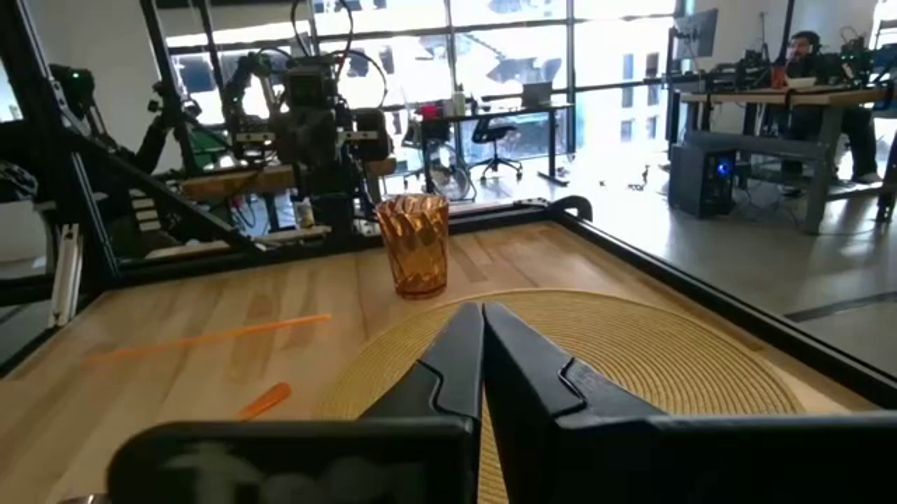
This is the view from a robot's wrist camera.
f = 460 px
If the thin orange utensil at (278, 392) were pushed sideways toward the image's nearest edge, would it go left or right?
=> left
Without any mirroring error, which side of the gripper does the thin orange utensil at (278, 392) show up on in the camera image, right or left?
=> left
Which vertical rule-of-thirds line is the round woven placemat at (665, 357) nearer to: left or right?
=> right
